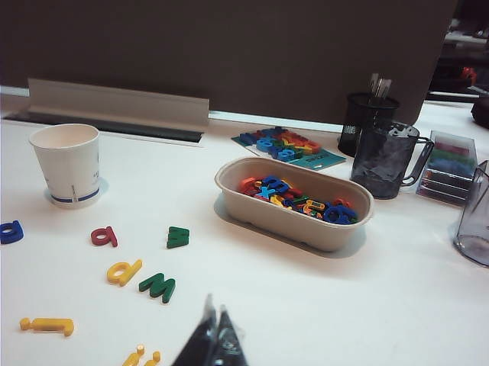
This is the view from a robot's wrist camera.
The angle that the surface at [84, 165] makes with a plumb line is 8 degrees.
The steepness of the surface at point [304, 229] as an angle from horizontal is 74 degrees.
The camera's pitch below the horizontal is 29 degrees.
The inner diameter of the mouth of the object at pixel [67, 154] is 6.8 centimeters.
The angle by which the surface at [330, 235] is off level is 70 degrees.
